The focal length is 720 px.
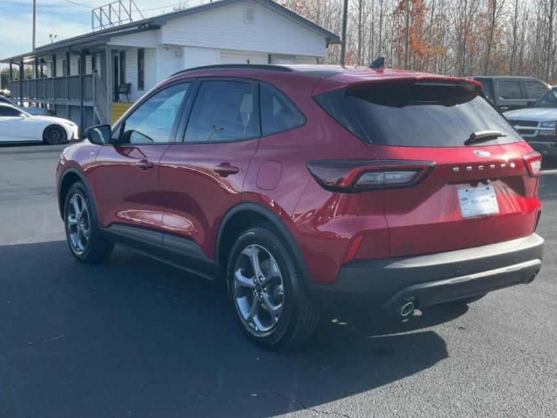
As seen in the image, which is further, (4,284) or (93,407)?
(4,284)

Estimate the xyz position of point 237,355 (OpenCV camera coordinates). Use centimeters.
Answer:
(-25, 92, 453)

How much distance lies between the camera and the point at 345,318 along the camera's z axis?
4.18 metres

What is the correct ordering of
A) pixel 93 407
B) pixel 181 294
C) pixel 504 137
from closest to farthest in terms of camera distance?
pixel 93 407
pixel 504 137
pixel 181 294

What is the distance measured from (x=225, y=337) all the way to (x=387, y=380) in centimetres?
121

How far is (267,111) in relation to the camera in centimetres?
468

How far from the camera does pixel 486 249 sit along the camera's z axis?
4.29 meters

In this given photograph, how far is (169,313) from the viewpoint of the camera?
17.6ft

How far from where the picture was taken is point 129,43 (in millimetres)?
28093

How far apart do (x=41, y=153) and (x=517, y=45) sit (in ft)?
99.6

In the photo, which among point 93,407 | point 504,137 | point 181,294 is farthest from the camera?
point 181,294

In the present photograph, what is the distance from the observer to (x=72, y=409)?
12.4ft

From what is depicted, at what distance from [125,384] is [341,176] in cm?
168

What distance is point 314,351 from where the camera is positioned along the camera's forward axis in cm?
459

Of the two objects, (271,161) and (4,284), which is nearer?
(271,161)

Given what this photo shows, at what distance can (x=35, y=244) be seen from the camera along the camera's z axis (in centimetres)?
771

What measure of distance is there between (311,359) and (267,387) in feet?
1.62

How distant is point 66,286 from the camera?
20.0 ft

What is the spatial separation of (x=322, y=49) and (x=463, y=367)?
2978 centimetres

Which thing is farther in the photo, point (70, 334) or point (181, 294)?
point (181, 294)

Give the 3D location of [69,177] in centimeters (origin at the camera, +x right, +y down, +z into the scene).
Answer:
(-202, -30, 702)

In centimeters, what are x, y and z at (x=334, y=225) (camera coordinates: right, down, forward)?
(31, 9, 397)

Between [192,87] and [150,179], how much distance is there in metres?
0.79
